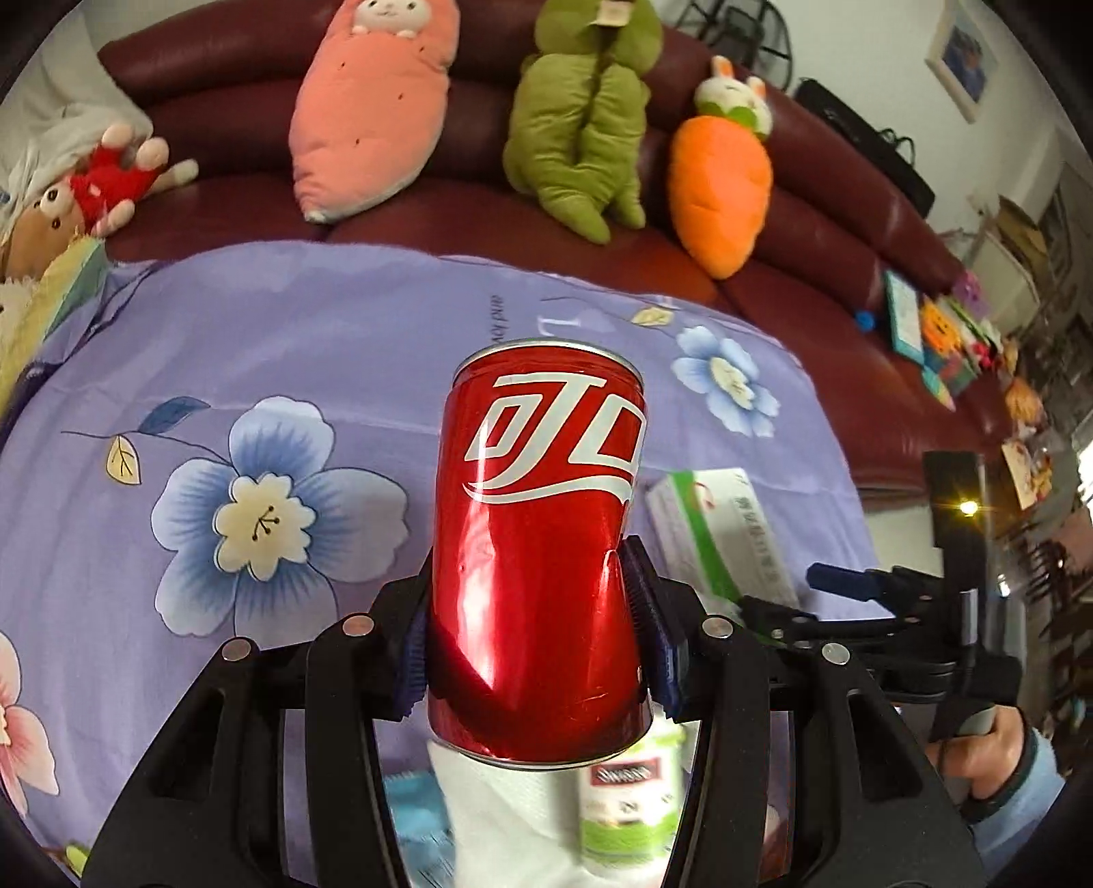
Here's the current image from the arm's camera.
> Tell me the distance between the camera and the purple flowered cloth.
approx. 209 millimeters
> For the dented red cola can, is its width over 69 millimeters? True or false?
false
